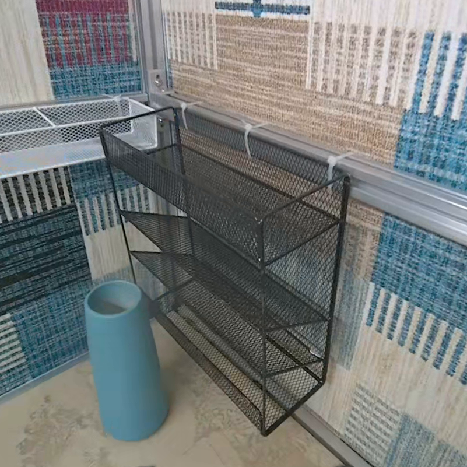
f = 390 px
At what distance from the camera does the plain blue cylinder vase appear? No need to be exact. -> 0.48 meters
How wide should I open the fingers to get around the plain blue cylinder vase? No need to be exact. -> 0.08 meters
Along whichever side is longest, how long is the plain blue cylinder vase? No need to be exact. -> 0.22 meters
